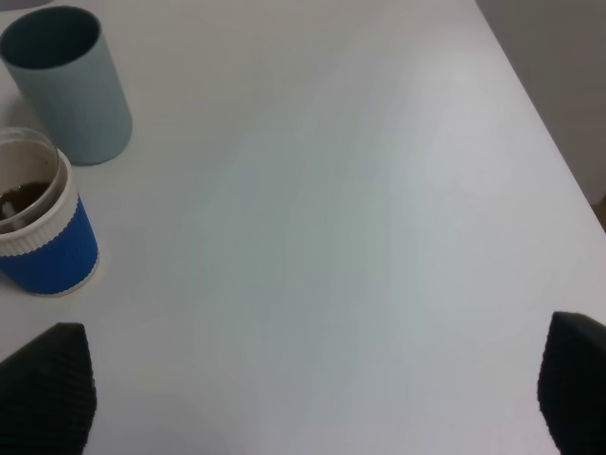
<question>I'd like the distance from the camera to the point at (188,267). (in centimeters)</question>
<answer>39.5</answer>
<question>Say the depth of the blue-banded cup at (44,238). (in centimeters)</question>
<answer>32.9</answer>
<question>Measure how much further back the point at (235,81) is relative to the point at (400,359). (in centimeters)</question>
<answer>16.9</answer>
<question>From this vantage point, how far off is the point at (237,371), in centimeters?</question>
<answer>34.8</answer>
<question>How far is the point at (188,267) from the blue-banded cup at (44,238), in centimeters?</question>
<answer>9.8</answer>
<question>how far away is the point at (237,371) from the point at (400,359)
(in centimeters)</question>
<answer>9.9</answer>
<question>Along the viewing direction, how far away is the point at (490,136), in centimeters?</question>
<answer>46.4</answer>
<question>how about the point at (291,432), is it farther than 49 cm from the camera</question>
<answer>No.</answer>
